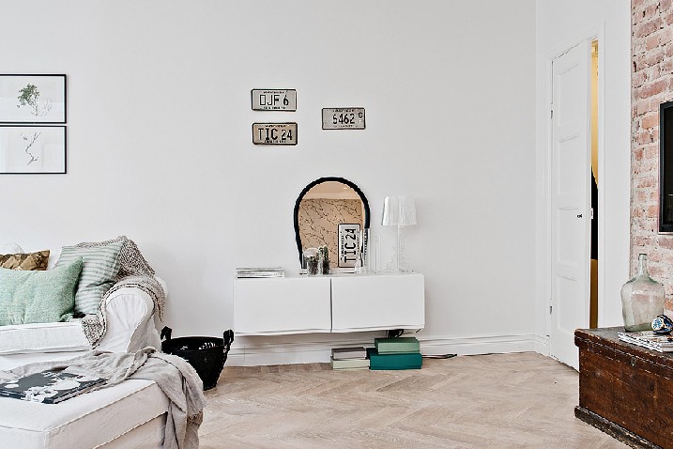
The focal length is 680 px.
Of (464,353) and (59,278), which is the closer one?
(59,278)

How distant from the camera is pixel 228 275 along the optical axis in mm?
4784

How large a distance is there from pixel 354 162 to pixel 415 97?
67 cm

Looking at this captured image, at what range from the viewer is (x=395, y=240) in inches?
195

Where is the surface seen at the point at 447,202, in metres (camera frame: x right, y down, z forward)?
(0.82, -0.16, 5.00)

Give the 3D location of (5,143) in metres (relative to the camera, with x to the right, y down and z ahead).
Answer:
(-2.22, -0.55, 4.57)

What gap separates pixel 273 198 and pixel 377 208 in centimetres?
75

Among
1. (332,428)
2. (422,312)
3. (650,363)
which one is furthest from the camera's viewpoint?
(422,312)

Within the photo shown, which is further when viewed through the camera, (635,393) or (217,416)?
(217,416)

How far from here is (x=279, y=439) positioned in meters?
3.16

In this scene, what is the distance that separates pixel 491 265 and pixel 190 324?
7.36 ft

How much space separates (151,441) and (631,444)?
202 cm

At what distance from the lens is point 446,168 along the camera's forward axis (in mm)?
4998

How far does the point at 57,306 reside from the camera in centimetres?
373

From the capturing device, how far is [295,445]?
121 inches

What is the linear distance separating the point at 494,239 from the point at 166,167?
244 cm

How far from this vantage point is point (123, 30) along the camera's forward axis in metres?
4.67

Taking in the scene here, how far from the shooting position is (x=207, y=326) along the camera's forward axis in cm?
476

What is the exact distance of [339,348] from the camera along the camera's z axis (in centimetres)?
469

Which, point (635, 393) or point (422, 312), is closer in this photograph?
point (635, 393)

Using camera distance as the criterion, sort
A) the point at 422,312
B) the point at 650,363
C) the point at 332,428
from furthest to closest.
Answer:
the point at 422,312 > the point at 332,428 > the point at 650,363

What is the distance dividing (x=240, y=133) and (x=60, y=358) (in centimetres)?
196

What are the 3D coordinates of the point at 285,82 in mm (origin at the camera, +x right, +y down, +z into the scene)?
(-360, -1011, 4826)
